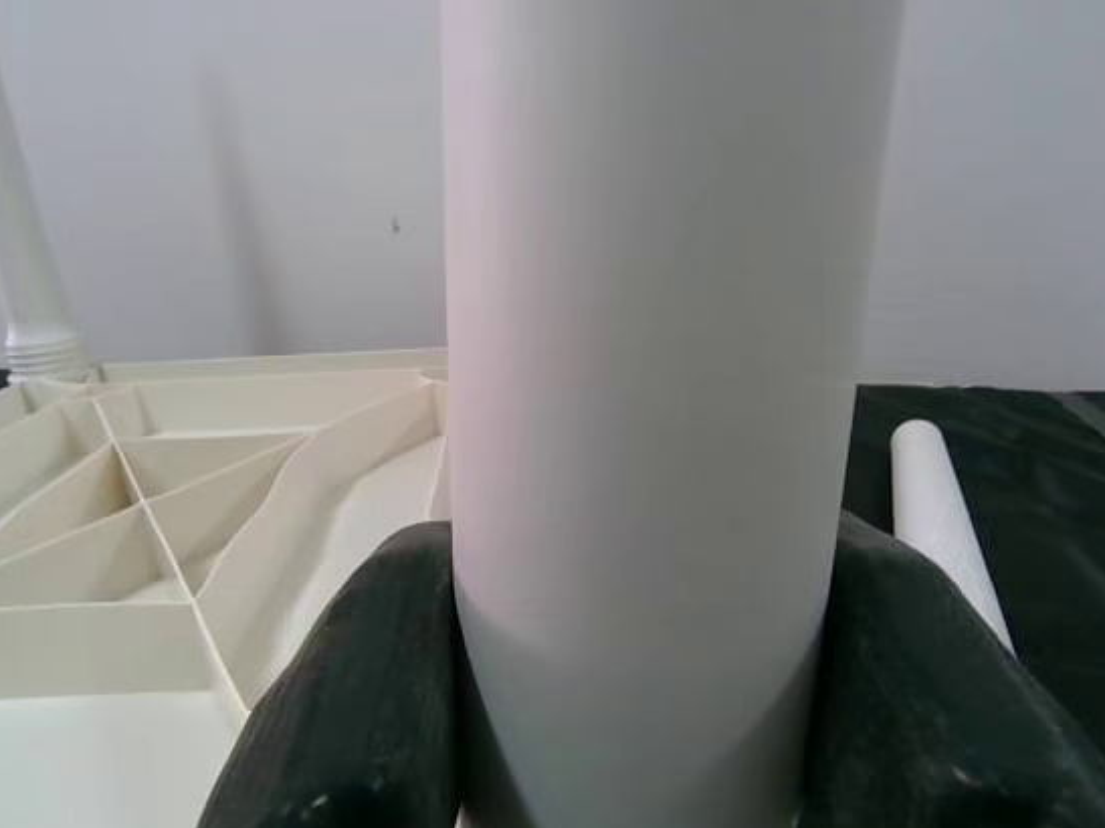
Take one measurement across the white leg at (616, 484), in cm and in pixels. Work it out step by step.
True span ≈ 3.2 cm
Edges: (453, 484), (841, 484)
Span in pixels = 841 - 453 = 388 px
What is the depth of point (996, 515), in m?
0.400
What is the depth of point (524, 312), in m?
0.062
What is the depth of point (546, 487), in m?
0.063
